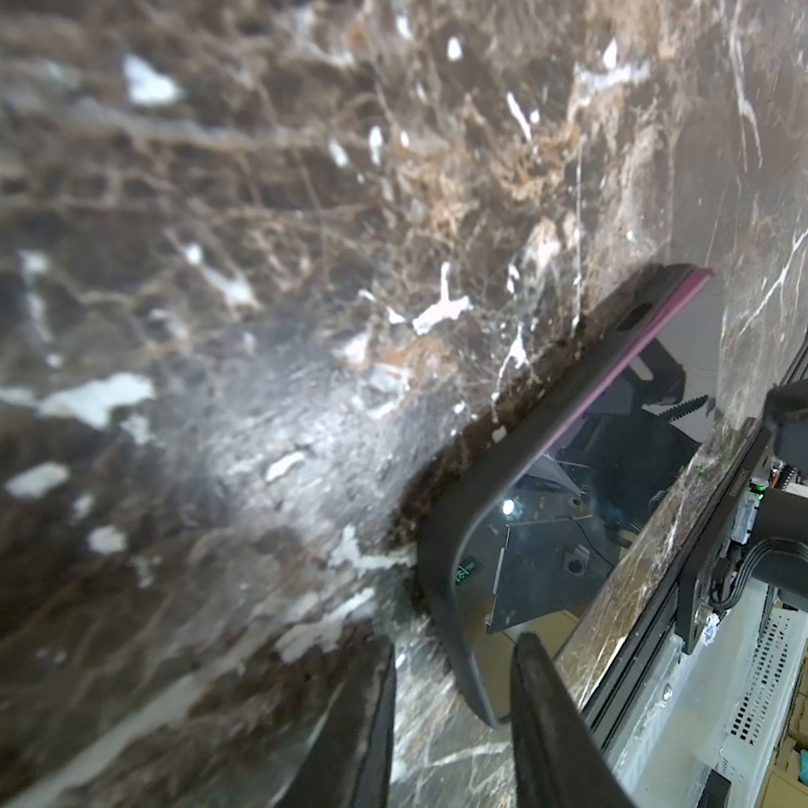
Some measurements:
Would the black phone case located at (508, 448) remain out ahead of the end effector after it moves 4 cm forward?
No

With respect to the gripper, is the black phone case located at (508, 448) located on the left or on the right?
Right

